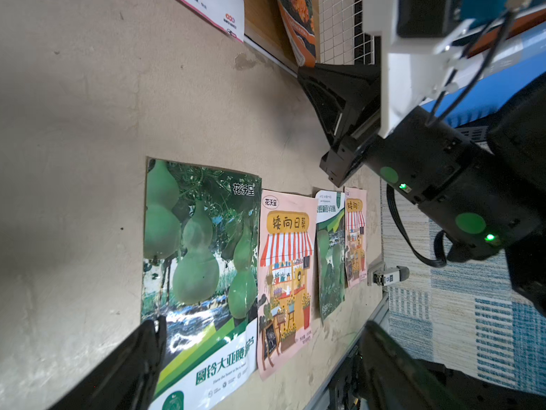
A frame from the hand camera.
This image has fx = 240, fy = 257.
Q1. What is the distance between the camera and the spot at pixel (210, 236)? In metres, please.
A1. around 0.188 m

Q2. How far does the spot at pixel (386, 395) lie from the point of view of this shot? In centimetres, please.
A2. around 8.6 cm

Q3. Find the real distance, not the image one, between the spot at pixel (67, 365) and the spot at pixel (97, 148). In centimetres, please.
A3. around 10.5 cm

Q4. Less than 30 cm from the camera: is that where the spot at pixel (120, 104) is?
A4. yes

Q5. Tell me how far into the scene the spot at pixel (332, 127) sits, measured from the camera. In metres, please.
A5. around 0.243 m

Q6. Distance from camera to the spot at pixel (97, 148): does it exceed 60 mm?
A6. yes

